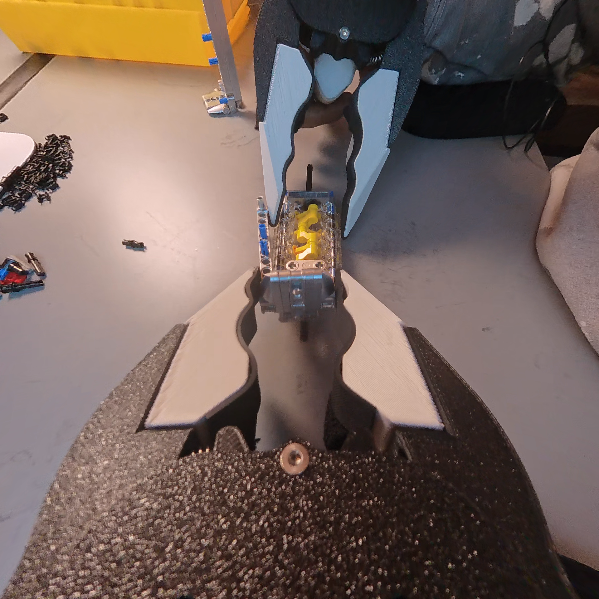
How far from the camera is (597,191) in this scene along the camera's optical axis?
0.590ft

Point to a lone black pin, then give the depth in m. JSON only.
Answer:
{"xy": [133, 243], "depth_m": 0.200}

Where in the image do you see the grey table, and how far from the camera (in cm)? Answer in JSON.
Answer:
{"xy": [129, 324], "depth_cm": 17.6}

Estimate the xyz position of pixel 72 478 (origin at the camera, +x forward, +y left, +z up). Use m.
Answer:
(0.052, 0.047, -0.037)

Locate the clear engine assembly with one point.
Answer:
(308,233)

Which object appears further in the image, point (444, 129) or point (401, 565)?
point (444, 129)

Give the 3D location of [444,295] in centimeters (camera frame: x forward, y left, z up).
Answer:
(18.5, -10.7, 0.3)

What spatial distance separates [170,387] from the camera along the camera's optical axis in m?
0.071

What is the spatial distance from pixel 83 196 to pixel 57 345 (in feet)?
0.462

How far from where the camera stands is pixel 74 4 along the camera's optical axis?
27.7 centimetres

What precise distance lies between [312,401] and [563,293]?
190mm

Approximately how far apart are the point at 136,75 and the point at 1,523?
43.6 centimetres

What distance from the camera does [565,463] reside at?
0.462ft

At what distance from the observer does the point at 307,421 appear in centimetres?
15.1

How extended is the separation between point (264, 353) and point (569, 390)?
7.62 inches

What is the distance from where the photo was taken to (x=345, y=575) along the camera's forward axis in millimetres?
38

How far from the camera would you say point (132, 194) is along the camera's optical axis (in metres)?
0.229

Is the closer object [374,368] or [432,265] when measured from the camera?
[374,368]

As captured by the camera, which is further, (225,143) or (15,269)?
(225,143)

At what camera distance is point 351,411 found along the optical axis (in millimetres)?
71

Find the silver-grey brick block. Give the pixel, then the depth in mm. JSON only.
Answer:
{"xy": [298, 293], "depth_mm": 126}
